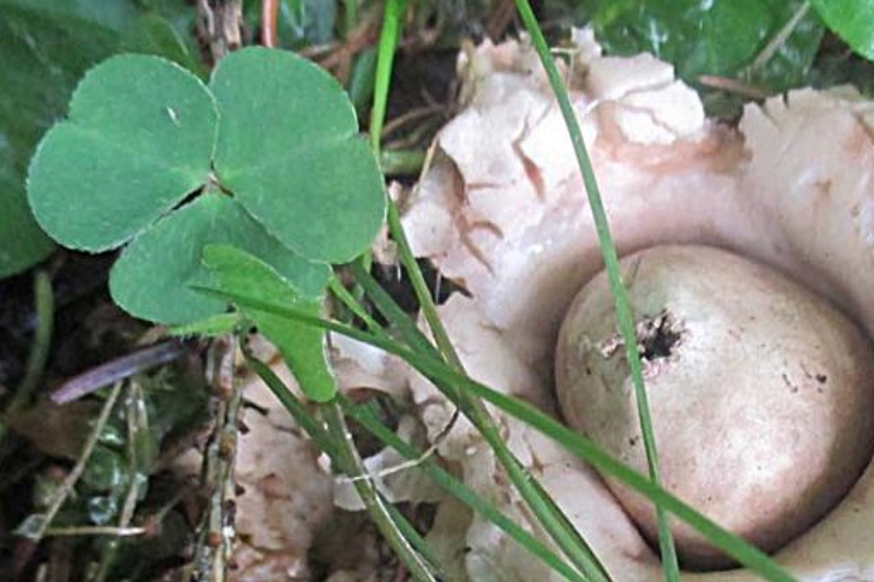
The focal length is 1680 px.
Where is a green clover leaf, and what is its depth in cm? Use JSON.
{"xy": [215, 189], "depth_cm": 16.8}
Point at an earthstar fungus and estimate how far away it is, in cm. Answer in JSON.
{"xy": [754, 311], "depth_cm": 17.3}
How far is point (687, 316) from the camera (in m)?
0.17
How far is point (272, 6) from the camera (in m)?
0.19
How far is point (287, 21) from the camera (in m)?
0.20
